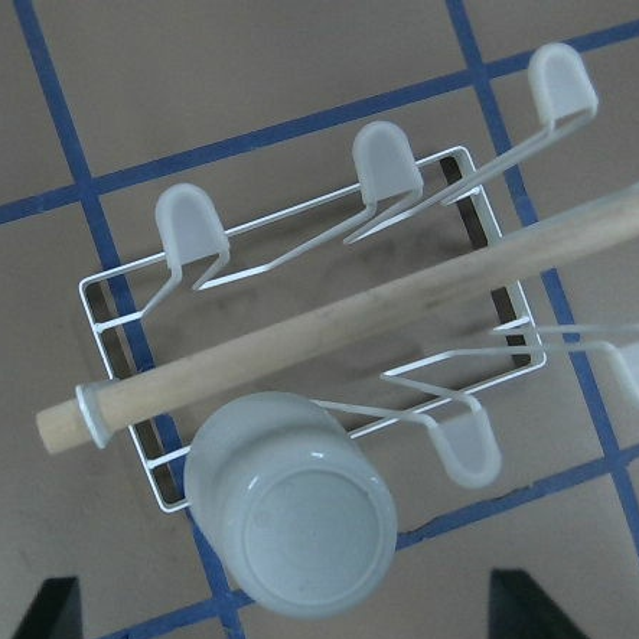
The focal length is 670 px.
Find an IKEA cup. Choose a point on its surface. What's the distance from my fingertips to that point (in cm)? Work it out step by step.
Where the fingertips would meet: pixel (281, 593), depth ≈ 16.0 cm
IKEA cup: pixel (293, 504), depth ≈ 20.9 cm
Ahead = object depth - fingertip depth = 20.9 - 16.0 = 4.9 cm
Right of the fingertips ≈ 0.7 cm
Down from the fingertips ≈ -0.9 cm
Straight-line distance = sqrt(ahead^2 + right^2 + down^2) = sqrt(4.9^2 + 0.7^2 + (-0.9)^2) = 5.0 cm
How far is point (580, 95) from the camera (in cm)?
22.3
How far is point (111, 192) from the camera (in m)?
0.37
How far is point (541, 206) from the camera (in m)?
0.39
